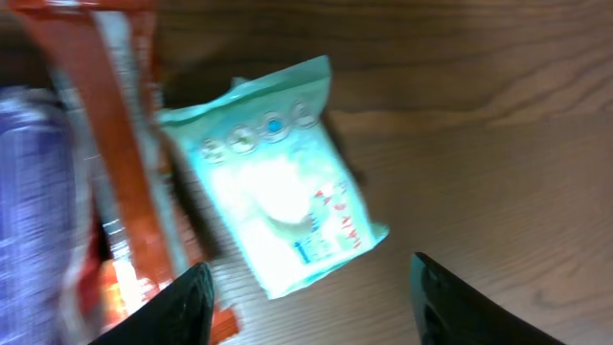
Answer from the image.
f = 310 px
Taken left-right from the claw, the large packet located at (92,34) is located 84 mm to the left.
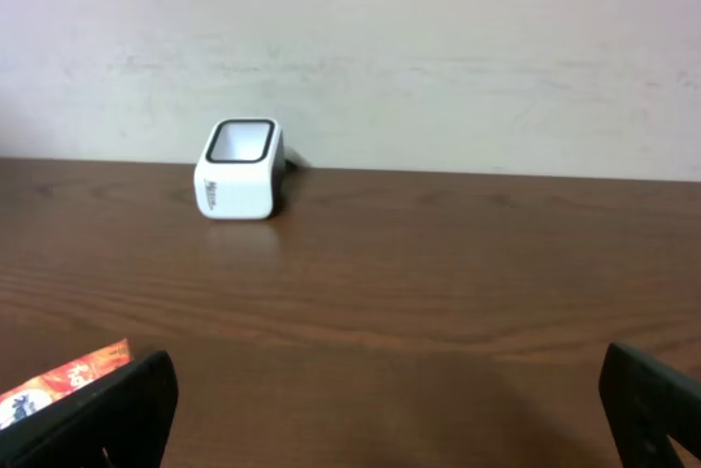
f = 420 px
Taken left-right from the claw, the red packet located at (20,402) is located 218 mm to the left.
